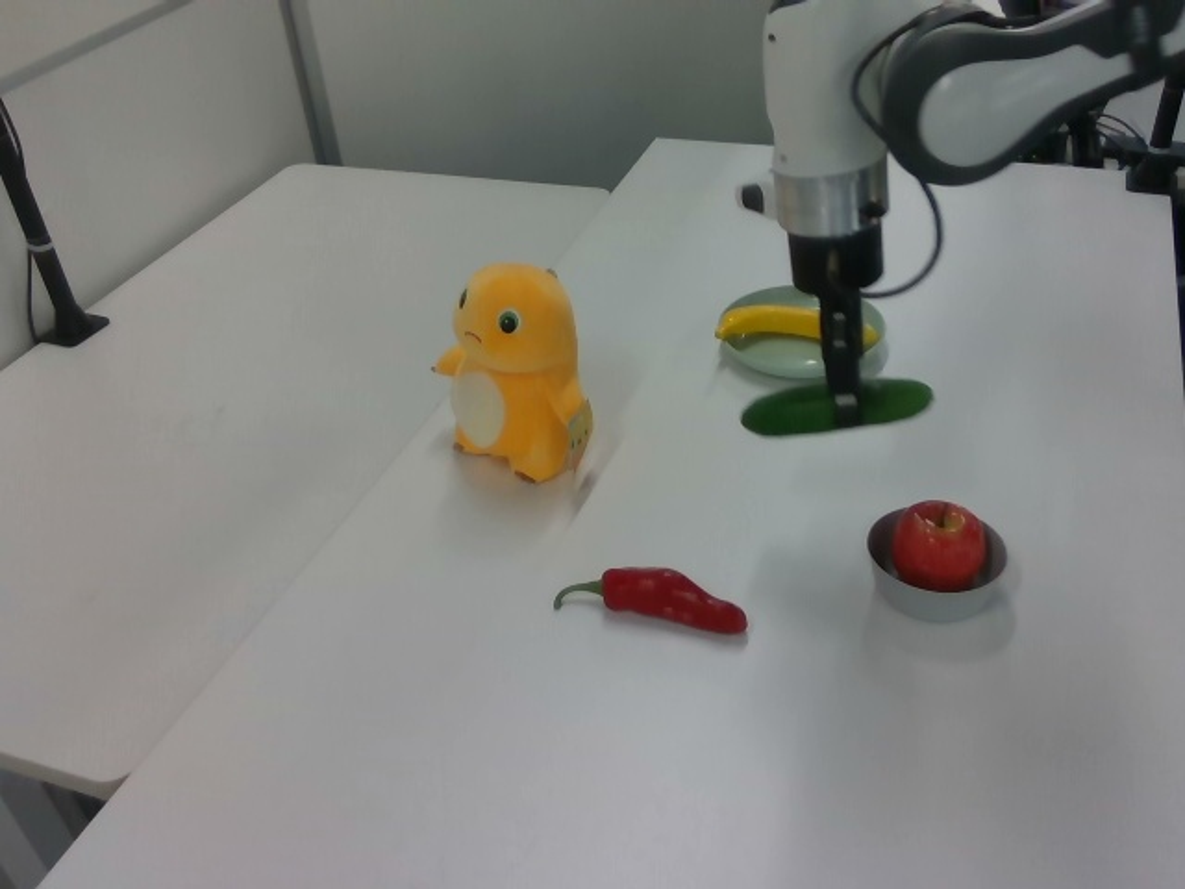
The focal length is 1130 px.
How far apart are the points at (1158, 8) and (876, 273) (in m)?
0.276
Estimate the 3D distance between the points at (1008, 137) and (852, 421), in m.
0.302
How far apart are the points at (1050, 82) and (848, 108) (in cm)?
14.7
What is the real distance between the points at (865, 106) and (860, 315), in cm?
17.7
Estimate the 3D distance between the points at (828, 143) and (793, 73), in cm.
5.9
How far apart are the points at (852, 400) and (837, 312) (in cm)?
8.9
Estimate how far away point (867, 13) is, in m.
0.808
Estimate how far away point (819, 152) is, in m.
0.849
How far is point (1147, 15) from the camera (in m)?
0.711
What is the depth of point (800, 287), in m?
0.928
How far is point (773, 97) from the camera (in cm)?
84.9
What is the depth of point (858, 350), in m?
0.944
